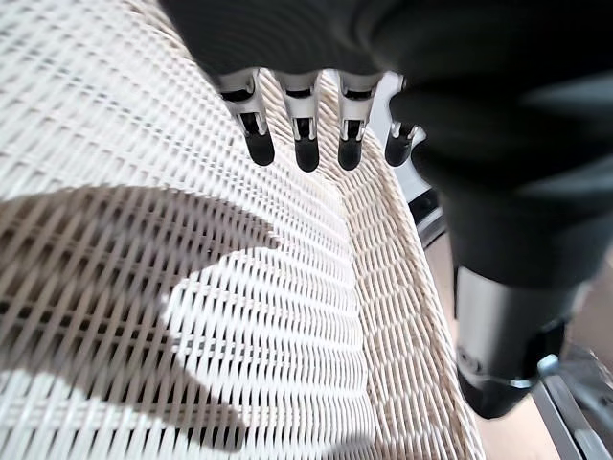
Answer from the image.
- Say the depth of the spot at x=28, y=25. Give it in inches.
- 5.3 inches.
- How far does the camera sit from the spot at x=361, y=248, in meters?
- 0.276 meters.
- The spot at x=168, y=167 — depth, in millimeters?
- 163 millimeters.
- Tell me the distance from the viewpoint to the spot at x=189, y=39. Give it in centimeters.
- 7.2 centimeters.
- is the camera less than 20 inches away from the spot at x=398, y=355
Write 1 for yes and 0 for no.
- 1
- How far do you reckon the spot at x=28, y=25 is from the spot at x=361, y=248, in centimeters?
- 24.8 centimeters.
